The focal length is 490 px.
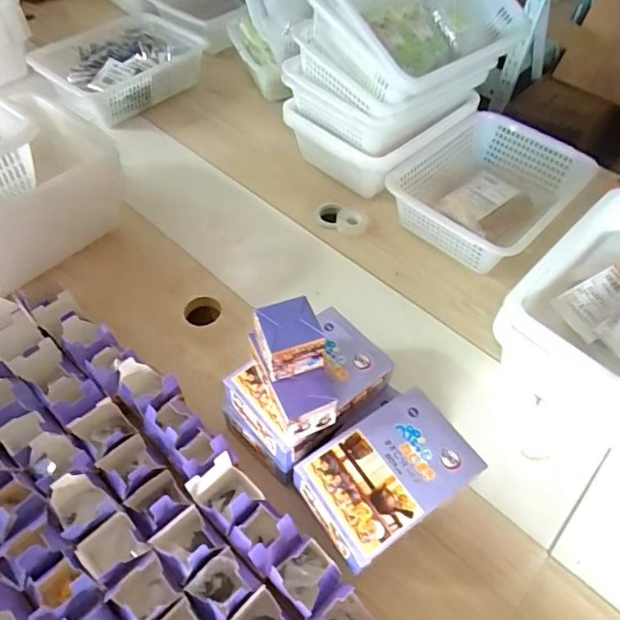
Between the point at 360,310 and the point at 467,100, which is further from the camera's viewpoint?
the point at 467,100

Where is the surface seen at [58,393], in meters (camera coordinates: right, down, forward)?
(-0.325, 0.108, 0.635)

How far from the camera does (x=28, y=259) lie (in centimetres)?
78.6

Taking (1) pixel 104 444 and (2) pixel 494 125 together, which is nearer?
(1) pixel 104 444

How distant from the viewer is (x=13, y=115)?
2.147ft

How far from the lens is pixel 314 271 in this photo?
0.84m

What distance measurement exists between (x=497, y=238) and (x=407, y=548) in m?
0.58

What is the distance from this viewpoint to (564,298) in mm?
705

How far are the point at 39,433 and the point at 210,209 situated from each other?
0.57m

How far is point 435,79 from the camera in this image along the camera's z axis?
826 millimetres

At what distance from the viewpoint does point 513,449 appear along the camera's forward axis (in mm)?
688

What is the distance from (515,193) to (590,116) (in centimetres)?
102.4

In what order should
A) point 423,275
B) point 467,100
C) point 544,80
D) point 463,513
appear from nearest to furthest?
1. point 463,513
2. point 423,275
3. point 467,100
4. point 544,80

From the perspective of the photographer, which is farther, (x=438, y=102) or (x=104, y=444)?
(x=438, y=102)

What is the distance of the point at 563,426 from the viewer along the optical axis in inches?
28.14

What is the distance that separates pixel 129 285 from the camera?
2.917 feet

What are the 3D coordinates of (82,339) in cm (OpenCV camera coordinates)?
(-32.2, 4.1, 69.5)

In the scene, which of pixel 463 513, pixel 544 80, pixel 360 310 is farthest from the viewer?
pixel 544 80

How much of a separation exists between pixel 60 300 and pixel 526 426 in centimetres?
69.8

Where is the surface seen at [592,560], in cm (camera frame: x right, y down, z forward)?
(35.1, 31.2, 61.1)

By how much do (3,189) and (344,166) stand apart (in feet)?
1.92

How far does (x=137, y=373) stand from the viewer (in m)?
0.66

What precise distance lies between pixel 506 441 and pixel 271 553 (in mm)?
368
